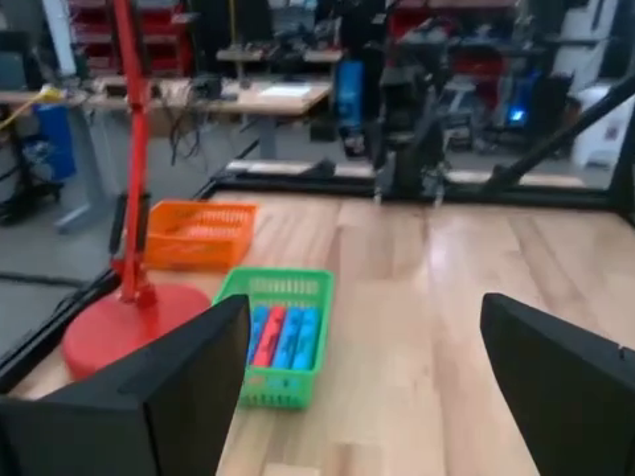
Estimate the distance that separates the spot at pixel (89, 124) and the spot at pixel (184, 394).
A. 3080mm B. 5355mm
A
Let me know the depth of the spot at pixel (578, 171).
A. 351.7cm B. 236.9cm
A
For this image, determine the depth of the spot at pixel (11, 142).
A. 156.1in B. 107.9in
B
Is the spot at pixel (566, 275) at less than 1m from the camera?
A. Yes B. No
A
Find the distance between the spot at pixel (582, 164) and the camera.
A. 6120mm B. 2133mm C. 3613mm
C
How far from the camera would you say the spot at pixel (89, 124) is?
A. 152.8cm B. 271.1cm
B
